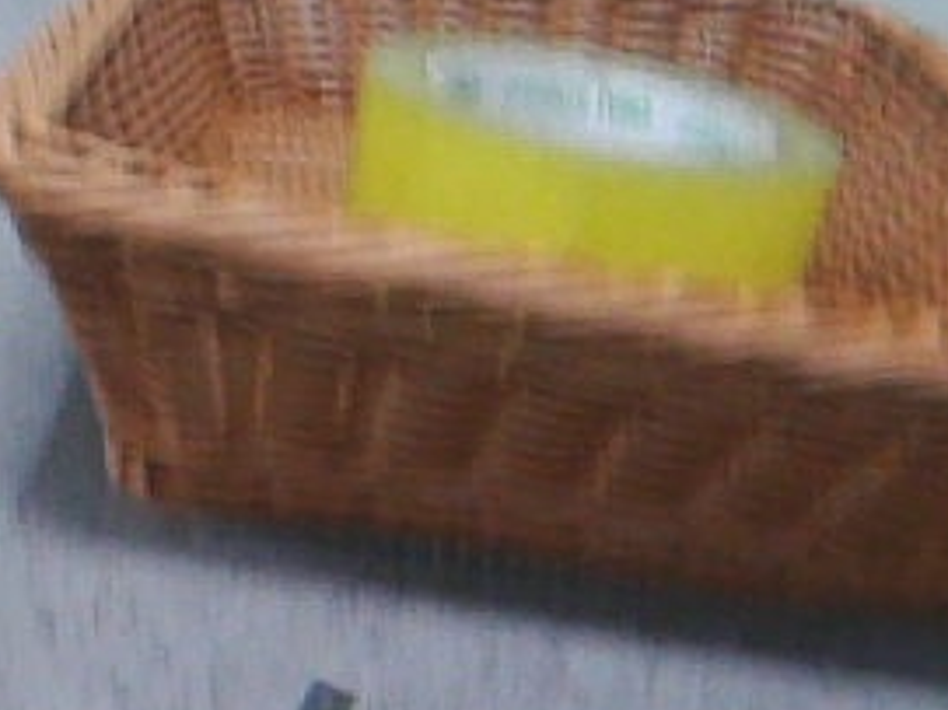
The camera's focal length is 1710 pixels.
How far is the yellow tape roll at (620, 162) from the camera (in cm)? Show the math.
True size ≈ 10.5 cm
Edge pixels: (357, 110), (823, 203)
Size in the image = sqrt((823 - 357)^2 + (203 - 110)^2) = 475 px
Depth = focal length * true size / size in the image = 1710 * 10.5 / 475 = 37.8 cm
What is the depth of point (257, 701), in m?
0.279
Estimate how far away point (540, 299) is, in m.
0.271
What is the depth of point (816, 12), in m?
0.564
